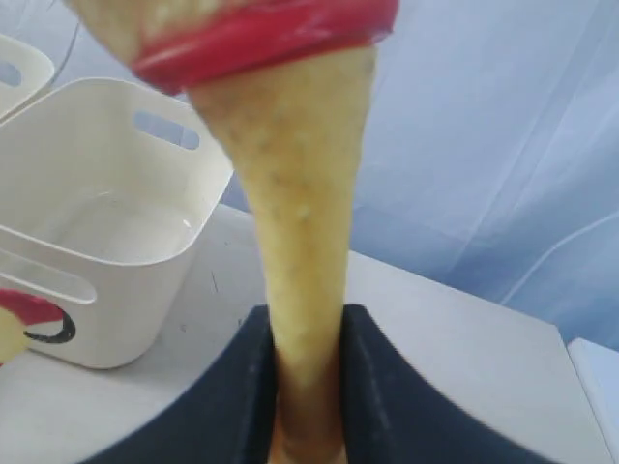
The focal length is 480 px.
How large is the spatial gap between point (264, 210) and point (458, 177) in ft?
2.104

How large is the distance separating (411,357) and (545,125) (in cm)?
35.2

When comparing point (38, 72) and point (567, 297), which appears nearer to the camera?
point (38, 72)

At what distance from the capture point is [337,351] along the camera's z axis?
0.339 feet

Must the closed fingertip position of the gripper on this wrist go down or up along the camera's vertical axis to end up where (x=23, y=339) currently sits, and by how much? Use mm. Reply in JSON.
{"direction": "down", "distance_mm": 36}

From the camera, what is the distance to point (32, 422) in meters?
0.362

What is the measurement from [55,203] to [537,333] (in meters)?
0.627

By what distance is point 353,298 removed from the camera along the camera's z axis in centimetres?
58.7

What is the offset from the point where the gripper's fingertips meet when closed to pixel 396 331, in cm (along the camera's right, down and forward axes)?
(10.5, 10.8, 44.9)

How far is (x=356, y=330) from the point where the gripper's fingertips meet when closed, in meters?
0.024

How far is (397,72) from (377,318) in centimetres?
31.1

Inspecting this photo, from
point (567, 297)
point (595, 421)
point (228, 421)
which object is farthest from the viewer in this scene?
point (567, 297)

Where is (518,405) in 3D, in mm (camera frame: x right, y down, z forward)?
(240, 218, 548)

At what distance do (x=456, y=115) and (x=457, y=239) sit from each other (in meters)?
0.206

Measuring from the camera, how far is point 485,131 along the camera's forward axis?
25.42 inches

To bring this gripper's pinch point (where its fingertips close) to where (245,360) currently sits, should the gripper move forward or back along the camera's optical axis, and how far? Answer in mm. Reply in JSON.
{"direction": "back", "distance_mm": 32}

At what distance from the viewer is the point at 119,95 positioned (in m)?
0.511

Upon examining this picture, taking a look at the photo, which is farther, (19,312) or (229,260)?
(229,260)

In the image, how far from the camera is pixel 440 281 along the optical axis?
0.795 metres

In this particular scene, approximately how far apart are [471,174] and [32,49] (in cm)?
56.0

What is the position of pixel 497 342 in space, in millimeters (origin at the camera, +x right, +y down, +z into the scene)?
(244, 166, 619)

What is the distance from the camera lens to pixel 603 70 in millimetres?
586

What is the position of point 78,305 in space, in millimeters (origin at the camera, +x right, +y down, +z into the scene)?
(-161, 65, 337)

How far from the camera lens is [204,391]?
79mm

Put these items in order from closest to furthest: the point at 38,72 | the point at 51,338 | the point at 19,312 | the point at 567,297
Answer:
the point at 19,312, the point at 51,338, the point at 38,72, the point at 567,297

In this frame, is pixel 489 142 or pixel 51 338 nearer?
pixel 51 338

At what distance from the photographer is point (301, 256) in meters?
0.091
